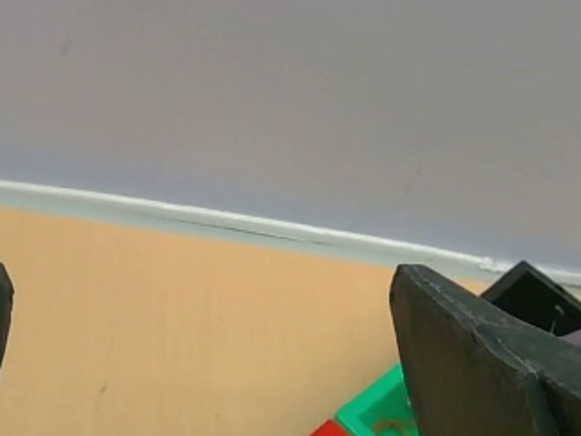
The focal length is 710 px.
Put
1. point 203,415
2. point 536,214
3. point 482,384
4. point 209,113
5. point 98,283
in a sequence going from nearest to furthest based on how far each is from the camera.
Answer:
point 482,384 → point 203,415 → point 98,283 → point 209,113 → point 536,214

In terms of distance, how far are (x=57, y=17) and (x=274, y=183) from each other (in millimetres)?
224

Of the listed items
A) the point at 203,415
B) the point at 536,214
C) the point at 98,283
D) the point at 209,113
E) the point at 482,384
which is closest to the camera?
the point at 482,384

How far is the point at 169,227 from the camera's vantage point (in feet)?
1.932

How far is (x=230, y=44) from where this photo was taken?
1.692ft

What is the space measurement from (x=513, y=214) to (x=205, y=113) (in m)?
0.298

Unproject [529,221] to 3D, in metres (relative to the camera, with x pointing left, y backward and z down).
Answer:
(-0.217, -0.668, 0.003)

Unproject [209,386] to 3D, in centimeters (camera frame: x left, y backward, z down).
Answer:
(5.5, -47.5, 11.3)

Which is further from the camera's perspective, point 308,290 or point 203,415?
point 308,290

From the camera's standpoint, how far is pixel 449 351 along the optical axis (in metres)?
0.117

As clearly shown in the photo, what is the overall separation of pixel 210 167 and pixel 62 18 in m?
0.171

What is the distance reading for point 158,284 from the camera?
20.83 inches

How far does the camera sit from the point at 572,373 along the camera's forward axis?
0.090 m

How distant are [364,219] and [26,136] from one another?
0.987ft

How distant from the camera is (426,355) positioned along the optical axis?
0.131 m

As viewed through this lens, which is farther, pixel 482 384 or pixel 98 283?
pixel 98 283

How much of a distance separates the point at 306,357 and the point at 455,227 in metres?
0.218

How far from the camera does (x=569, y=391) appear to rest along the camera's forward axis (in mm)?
82

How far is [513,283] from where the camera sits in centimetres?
52.3

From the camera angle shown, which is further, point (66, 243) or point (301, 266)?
point (301, 266)

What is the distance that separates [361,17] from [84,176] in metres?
0.257

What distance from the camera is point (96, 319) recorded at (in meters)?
0.487

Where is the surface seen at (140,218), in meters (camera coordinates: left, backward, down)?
(0.126, -0.585, 0.000)
